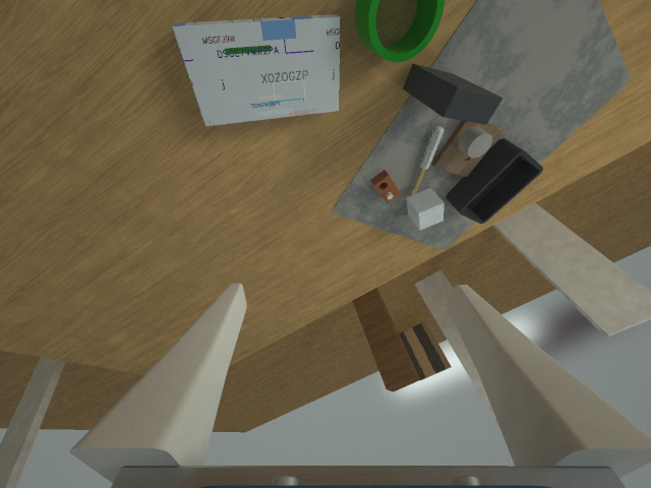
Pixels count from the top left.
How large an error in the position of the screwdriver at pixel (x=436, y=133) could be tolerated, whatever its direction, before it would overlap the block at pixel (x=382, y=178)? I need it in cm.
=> Approximately 3.2 centimetres.
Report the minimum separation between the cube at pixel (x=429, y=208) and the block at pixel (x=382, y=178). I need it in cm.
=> Approximately 4.0 centimetres.
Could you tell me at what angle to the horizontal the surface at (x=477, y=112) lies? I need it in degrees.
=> Approximately 0°.
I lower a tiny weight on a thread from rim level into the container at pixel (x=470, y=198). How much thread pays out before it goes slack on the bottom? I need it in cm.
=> Approximately 4.7 centimetres.
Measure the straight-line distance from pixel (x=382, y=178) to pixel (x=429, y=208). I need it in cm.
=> Approximately 12.2 centimetres.
